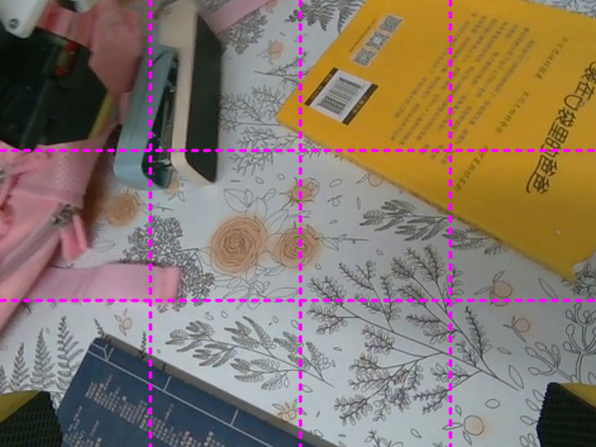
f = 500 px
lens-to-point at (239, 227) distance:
33.0 centimeters
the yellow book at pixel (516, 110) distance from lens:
28.1 centimeters
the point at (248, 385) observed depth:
28.3 centimeters
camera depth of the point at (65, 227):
35.3 centimeters
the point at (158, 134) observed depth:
35.2 centimeters
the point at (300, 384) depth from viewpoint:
27.4 centimeters
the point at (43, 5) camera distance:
26.4 centimeters
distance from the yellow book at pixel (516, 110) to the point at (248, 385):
21.9 centimeters
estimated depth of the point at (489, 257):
26.8 centimeters
